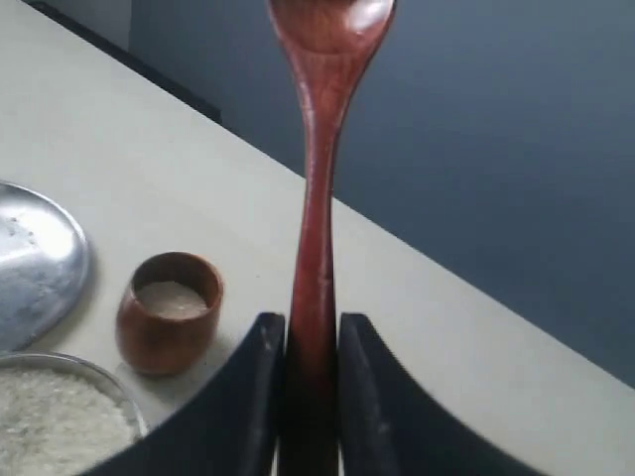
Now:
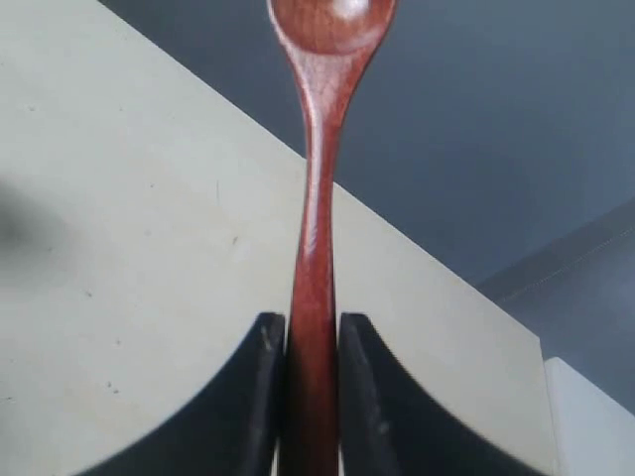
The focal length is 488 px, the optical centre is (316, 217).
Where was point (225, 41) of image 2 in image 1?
[403, 190]
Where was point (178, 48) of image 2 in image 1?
[360, 201]
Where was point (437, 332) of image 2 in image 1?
out of view
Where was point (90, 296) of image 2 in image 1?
hidden
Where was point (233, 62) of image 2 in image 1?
[411, 208]
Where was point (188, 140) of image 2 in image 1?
[381, 290]
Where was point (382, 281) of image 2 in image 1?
[611, 439]
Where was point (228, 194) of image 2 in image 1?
[424, 343]
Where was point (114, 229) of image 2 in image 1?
hidden
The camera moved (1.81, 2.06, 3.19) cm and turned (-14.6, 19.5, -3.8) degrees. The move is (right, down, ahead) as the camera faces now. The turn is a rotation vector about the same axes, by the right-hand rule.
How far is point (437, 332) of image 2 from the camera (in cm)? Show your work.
In image 1: out of view, so can't triangulate
Estimated depth ~ 56.6 cm
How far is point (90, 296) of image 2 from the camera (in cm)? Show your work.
In image 1: hidden, so can't triangulate
Estimated depth ~ 35.5 cm
